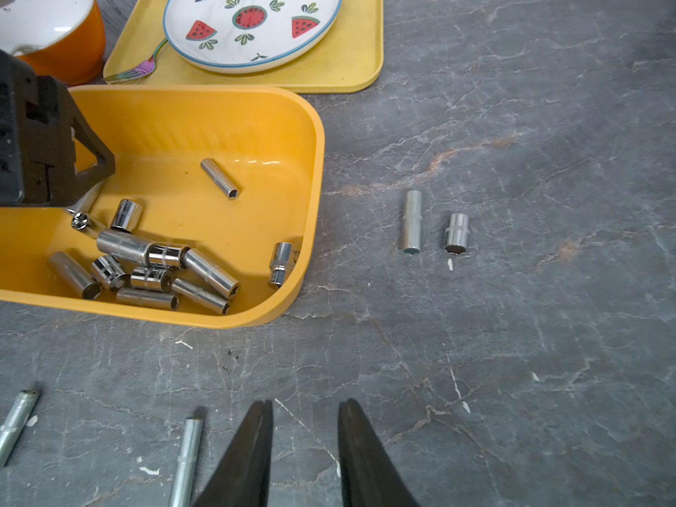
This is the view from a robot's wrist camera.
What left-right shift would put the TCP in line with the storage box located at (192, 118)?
Left 94 millimetres
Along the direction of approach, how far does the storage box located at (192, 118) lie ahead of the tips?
191 millimetres
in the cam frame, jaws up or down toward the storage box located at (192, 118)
Up
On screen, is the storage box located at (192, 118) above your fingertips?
Yes
